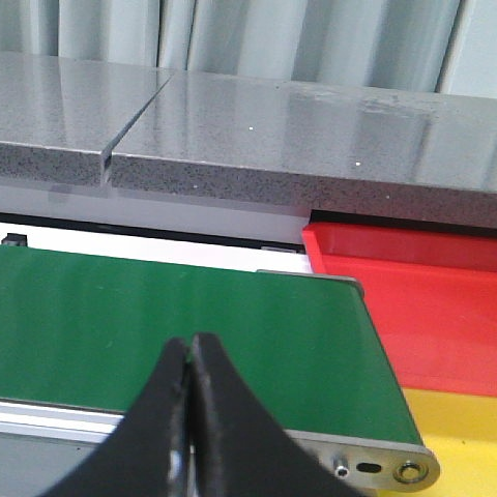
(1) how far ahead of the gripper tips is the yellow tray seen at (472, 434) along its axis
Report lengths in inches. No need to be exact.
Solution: ~6 in.
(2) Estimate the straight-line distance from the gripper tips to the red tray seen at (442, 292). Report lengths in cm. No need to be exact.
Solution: ~45 cm.
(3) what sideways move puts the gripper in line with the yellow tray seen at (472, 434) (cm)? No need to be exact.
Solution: 18 cm to the right.
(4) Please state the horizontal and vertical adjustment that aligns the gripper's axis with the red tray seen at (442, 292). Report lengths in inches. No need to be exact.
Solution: 10 in to the right, then 6 in down.
